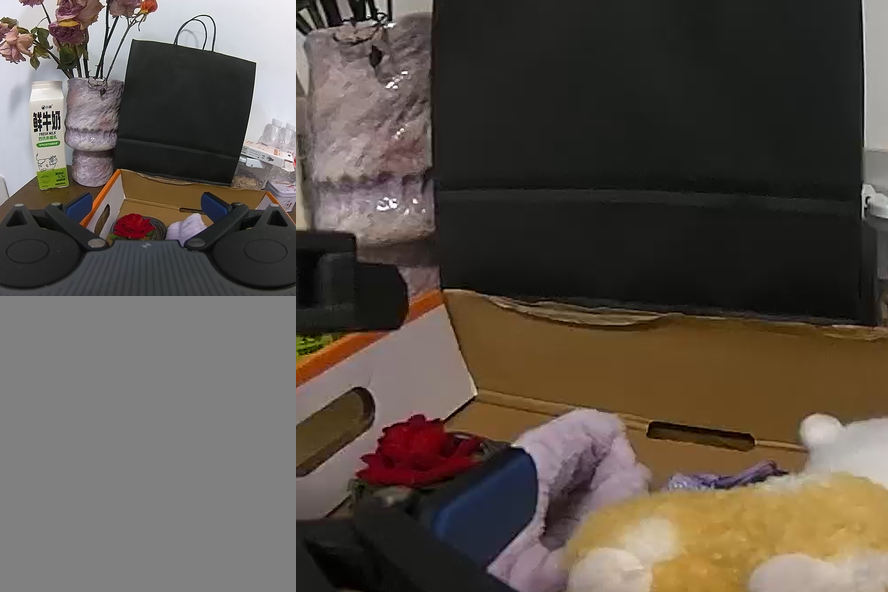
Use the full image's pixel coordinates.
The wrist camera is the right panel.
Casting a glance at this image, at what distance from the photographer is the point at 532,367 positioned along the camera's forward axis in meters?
0.38

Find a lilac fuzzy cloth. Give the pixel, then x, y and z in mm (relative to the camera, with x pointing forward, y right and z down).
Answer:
(585,467), at (244, -4, 64)

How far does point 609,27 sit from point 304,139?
23.9 cm

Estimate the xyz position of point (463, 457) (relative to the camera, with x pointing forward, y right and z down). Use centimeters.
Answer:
(29.9, -6.2, 7.4)

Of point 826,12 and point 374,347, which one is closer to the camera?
point 826,12

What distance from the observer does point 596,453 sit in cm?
25.2

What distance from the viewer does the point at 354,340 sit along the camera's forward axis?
13.18 inches

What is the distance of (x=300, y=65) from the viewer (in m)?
0.44

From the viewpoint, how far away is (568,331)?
36.3cm

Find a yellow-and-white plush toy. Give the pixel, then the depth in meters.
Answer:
(781, 547), 0.136 meters

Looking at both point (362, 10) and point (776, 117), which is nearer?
point (776, 117)

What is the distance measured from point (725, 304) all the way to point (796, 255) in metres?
0.05

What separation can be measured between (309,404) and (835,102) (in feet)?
0.95

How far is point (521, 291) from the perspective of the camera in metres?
0.40

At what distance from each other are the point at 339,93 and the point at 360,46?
33 millimetres

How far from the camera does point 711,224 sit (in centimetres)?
33.6

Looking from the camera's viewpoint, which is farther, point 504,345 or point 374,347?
point 504,345

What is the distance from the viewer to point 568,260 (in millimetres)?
379

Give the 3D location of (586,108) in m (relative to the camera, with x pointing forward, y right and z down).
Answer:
(0.349, -0.006, -0.100)
